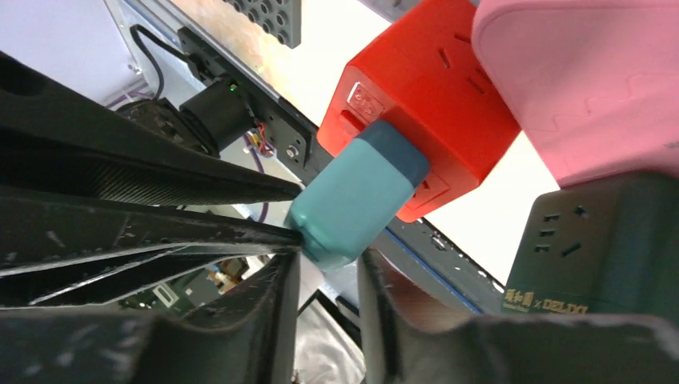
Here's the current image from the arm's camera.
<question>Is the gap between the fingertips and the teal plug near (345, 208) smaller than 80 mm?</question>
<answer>yep</answer>
